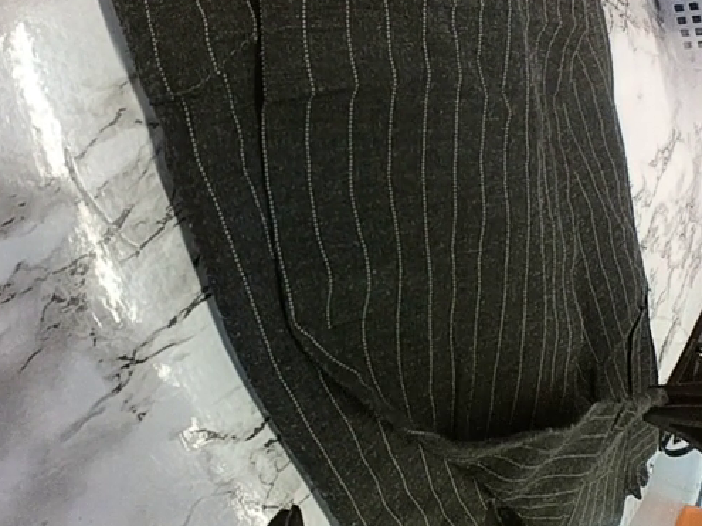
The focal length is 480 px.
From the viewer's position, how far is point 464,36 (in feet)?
0.446

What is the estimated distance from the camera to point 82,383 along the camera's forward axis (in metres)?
0.101

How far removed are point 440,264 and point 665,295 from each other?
0.978 ft

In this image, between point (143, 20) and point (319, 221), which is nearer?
point (143, 20)

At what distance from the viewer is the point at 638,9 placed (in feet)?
0.906

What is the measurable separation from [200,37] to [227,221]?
0.044 metres

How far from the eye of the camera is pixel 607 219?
21.4cm

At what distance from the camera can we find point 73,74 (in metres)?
0.093

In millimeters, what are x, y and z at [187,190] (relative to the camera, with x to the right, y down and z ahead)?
(-38, -17, 105)

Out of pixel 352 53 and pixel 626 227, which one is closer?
pixel 352 53

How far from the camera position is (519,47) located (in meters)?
0.153

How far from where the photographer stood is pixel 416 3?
12.3 centimetres

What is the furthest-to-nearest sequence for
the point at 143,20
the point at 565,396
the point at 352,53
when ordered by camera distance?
1. the point at 565,396
2. the point at 352,53
3. the point at 143,20

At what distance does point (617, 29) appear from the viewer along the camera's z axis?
9.88 inches

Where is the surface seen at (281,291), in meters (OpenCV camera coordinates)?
(-0.018, 0.007, 0.120)

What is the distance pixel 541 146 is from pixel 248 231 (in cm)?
12.1

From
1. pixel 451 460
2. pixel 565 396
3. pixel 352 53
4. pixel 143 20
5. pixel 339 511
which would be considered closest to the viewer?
pixel 143 20

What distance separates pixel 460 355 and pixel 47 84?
146 mm

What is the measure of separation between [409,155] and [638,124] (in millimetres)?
235

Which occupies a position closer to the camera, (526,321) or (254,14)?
(254,14)

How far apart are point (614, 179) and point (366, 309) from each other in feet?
0.547

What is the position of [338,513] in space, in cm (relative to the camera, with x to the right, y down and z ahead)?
(-0.5, 8.0, 13.9)

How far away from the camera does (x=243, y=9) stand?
0.101m
